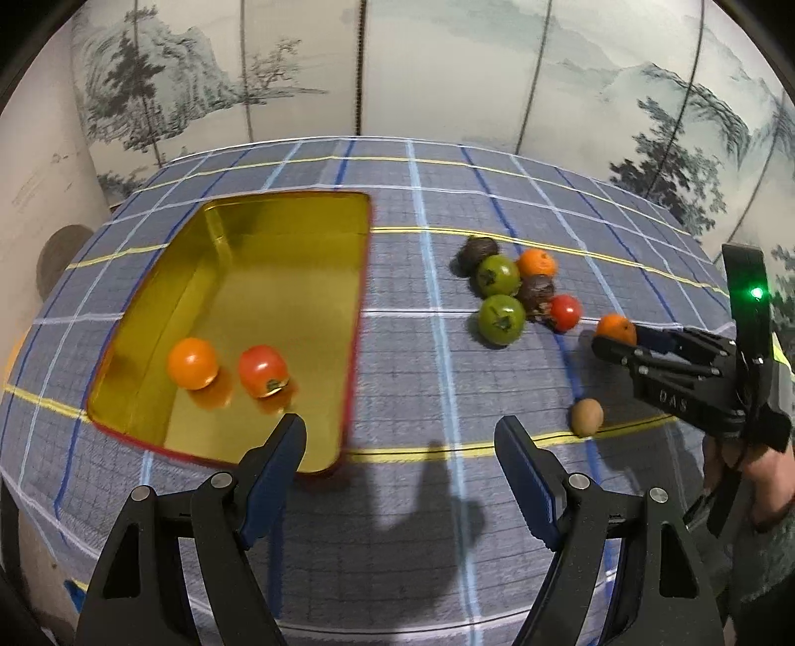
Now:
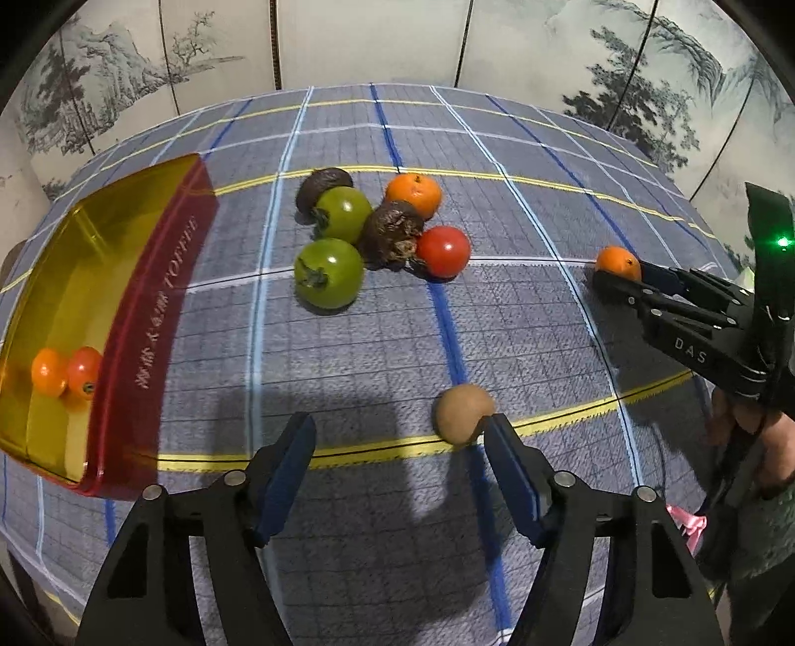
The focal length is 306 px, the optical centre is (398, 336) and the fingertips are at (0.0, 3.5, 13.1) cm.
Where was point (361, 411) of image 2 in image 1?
[526, 415]
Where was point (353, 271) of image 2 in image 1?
[522, 320]
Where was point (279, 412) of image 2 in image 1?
[471, 415]
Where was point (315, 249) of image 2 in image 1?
[499, 301]
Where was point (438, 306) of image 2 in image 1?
[561, 349]
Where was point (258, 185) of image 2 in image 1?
[406, 232]
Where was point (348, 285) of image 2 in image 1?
[518, 330]
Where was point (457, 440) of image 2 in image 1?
[587, 431]
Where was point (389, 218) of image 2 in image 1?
[542, 287]
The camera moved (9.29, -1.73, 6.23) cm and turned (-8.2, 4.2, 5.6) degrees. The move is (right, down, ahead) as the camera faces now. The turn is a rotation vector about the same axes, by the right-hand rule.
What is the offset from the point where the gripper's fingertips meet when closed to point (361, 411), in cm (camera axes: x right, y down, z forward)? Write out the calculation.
Match in image 1: (526, 415)
Lens distortion: too large to triangulate
Depth ≈ 13.8 cm
Right of the camera = (x - centre x) × depth / focal length = (361 - 398) × 13.8 / 306 = -1.7 cm
Down from the camera = (y - centre y) × depth / focal length = (411 - 336) × 13.8 / 306 = 3.4 cm
Offset = (right, down, depth) - fingertips = (-1.7, 3.4, 13.8) - (0.0, 3.5, 13.1) = (-1.7, -0.1, 0.7) cm
Would the fingertips close on that exact spot? maybe
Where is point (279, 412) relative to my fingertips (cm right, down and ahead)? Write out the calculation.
Match in image 1: (471, 415)
Lens distortion: too large to triangulate
Depth ≈ 13.4 cm
Right of the camera ≈ -5.6 cm
Down from the camera ≈ 3.6 cm
Offset = (right, down, depth) - fingertips = (-5.6, 3.6, 13.4) - (0.0, 3.5, 13.1) = (-5.6, 0.1, 0.3) cm
Would the fingertips close on that exact spot? no
